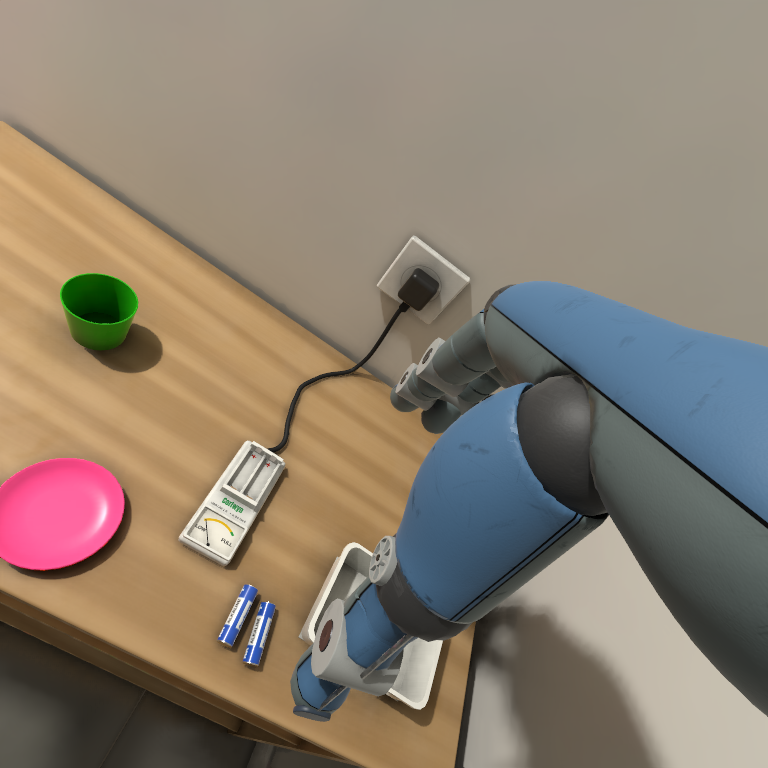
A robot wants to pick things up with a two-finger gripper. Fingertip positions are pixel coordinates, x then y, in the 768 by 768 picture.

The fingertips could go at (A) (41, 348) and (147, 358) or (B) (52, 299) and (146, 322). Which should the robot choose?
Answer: B

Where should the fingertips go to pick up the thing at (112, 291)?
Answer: [[46, 311], [147, 322]]

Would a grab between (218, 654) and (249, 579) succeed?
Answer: Yes

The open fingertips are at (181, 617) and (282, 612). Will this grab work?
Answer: No

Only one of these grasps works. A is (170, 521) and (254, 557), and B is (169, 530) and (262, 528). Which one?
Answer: B

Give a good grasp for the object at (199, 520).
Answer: [[204, 480], [267, 517]]

